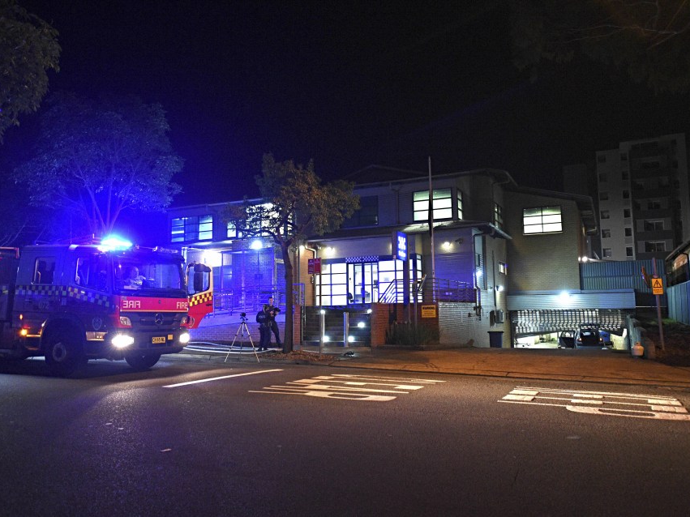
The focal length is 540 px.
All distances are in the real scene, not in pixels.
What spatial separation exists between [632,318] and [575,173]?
43.4 metres

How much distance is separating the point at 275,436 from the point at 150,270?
727 centimetres

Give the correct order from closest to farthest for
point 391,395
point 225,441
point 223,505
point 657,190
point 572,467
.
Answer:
point 223,505, point 572,467, point 225,441, point 391,395, point 657,190

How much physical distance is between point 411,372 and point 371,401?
4776 mm

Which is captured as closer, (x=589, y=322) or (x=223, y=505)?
(x=223, y=505)

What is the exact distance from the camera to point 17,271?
12.5m

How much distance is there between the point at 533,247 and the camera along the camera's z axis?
2981 centimetres

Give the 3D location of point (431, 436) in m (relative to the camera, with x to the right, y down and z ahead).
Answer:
(1.02, 2.08, 6.27)

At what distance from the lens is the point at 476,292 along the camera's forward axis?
2478cm

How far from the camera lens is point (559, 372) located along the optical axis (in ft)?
40.6

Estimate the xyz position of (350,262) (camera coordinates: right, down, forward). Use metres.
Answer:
(0.29, 0.22, 26.64)

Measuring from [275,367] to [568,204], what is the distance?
2120 cm

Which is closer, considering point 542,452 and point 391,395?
point 542,452

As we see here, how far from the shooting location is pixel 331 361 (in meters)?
14.9

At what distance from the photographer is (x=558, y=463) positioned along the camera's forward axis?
517 centimetres

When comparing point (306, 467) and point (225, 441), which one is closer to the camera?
point (306, 467)

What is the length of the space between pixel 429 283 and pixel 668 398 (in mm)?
15305

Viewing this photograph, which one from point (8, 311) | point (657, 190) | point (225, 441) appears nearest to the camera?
point (225, 441)

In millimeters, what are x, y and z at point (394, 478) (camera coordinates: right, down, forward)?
(445, 1974, 4818)

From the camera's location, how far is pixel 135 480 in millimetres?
4883

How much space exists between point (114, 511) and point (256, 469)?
4.35 ft

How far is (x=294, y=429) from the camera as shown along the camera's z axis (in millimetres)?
6719

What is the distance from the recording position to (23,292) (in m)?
12.4
